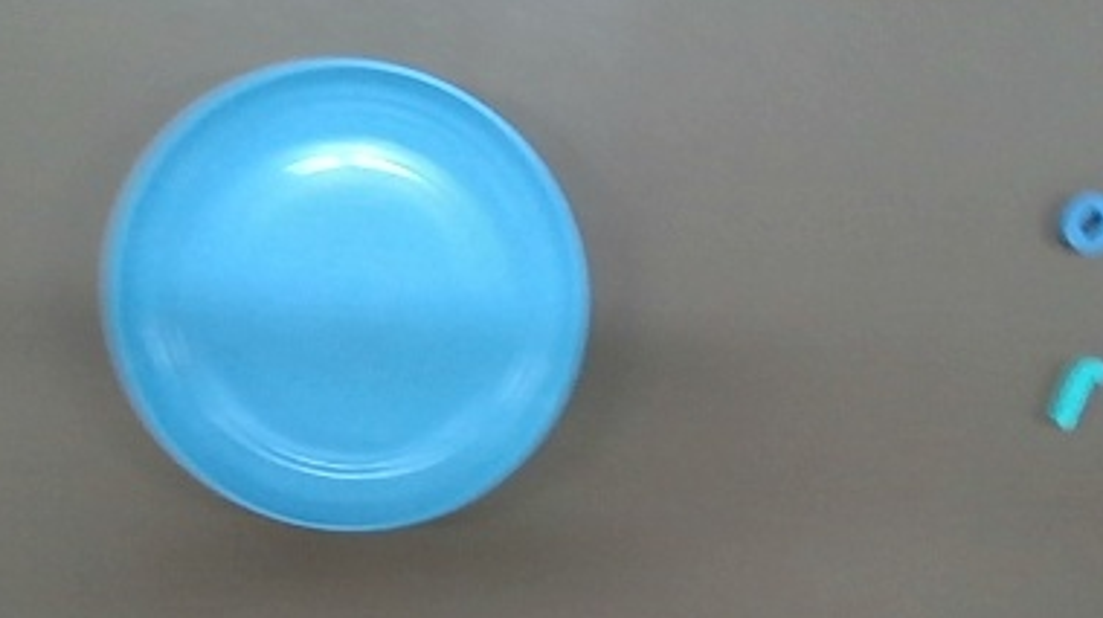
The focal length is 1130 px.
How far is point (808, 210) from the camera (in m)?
0.486
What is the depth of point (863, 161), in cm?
48.2
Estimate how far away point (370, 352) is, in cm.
48.7
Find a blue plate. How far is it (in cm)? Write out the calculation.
Position in the image: (349, 294)
Opposite edges: (103, 295), (587, 295)
Size in the image = 587 - 103 = 484 px
Physical size: about 19.9 cm
Depth = focal length * physical size / size in the image = 1130 * 19.9 / 484 = 46.5 cm
